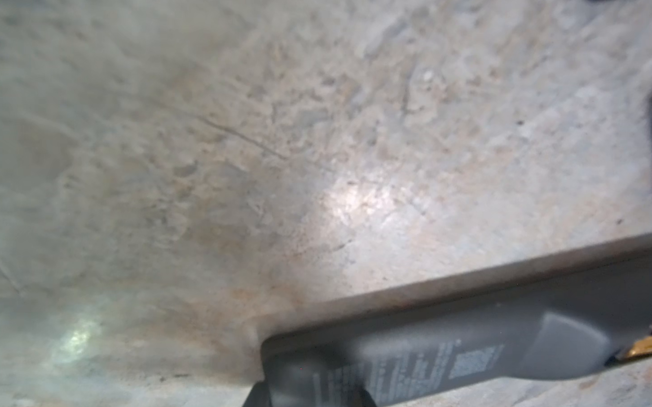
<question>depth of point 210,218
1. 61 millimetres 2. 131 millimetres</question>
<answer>1</answer>
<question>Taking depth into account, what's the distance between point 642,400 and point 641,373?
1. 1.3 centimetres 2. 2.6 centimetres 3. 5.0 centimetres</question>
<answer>3</answer>
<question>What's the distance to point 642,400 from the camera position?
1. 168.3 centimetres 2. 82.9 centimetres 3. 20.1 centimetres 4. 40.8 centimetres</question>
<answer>3</answer>
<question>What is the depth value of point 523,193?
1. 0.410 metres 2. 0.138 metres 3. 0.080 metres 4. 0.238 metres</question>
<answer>3</answer>
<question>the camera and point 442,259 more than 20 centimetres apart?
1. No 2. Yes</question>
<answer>1</answer>
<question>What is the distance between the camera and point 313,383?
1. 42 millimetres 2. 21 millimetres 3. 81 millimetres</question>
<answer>3</answer>
